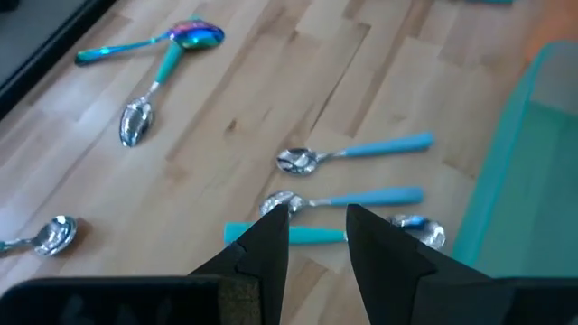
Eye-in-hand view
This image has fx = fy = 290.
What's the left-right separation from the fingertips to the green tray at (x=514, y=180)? Roughly 7.9 inches right for the green tray at (x=514, y=180).
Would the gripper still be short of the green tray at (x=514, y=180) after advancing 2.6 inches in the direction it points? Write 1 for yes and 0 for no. 1
